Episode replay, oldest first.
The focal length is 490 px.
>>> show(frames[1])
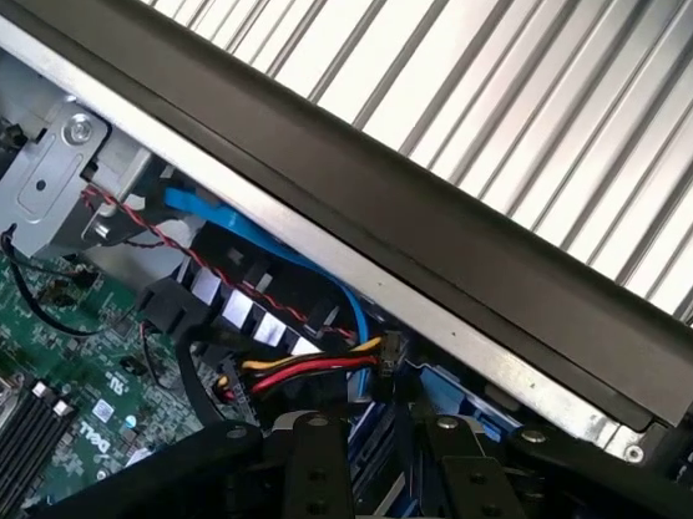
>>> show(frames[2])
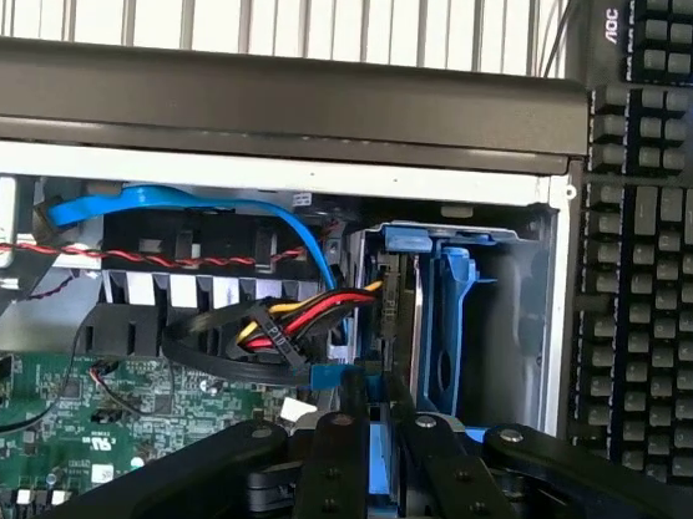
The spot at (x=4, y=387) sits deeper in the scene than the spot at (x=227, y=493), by 8.4 in.
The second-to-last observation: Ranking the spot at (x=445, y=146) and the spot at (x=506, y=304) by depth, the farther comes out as the spot at (x=445, y=146).
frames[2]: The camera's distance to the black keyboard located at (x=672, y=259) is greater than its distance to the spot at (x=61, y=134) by 6.5 in.
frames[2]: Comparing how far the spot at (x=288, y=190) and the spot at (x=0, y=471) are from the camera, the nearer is the spot at (x=288, y=190).
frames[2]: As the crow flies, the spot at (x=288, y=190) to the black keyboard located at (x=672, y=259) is 11.2 in.
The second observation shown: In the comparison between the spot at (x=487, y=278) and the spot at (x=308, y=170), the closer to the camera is the spot at (x=308, y=170).
